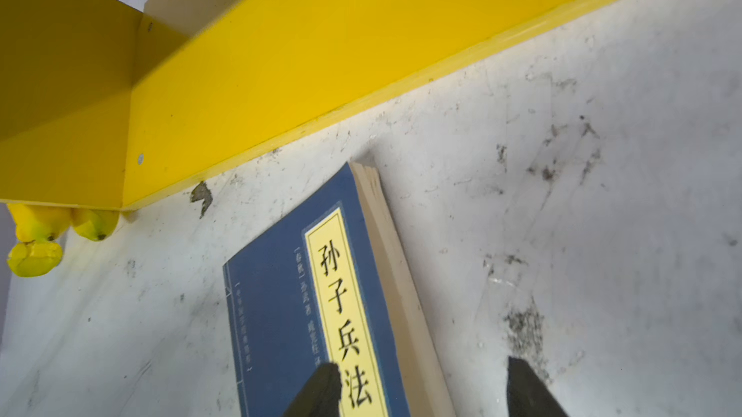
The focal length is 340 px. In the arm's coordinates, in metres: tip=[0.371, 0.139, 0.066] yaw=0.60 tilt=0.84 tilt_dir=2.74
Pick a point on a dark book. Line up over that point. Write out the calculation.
Dark book: at (321, 293)
Going straight down, the gripper lands at: (487, 344)
Error right in the picture: about -0.079 m
Error up in the picture: about 0.016 m
Picture right, in the arm's axes = (cos(yaw), sin(yaw)) = (cos(0.60), sin(0.60)) = (0.825, 0.565)
Picture up, in the arm's axes = (-sin(yaw), cos(yaw)) = (-0.565, 0.825)
Move = error right * picture right + error up * picture up = -0.079 * (0.825, 0.565) + 0.016 * (-0.565, 0.825) = (-0.074, -0.031) m
Goal = tip + move = (0.371, 0.139) + (-0.074, -0.031) = (0.297, 0.108) m
Length of the move = sqrt((-0.074)^2 + (-0.031)^2) = 0.080 m
Lined up before the move (within 0.02 m)? 0.080 >= 0.02, so no
